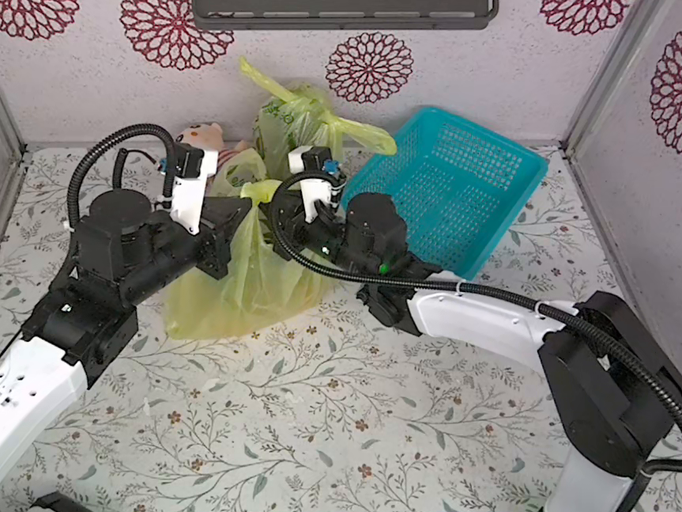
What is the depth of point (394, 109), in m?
1.230
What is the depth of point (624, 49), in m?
1.073
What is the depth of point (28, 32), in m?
1.071
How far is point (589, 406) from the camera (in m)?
0.485
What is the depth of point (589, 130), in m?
1.221
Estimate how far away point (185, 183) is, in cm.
60.4
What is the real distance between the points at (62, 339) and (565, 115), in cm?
112.3
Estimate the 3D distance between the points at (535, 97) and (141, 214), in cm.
95.3
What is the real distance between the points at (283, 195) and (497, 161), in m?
0.559
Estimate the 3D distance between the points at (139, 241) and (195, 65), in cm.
66.4
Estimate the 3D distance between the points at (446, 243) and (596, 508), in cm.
55.8
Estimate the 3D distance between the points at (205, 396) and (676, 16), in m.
0.983
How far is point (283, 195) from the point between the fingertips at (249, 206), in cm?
7.0
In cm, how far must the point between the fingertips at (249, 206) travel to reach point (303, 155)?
9.2
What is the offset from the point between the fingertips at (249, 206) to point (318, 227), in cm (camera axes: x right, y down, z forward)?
8.6, 2.6, 3.0
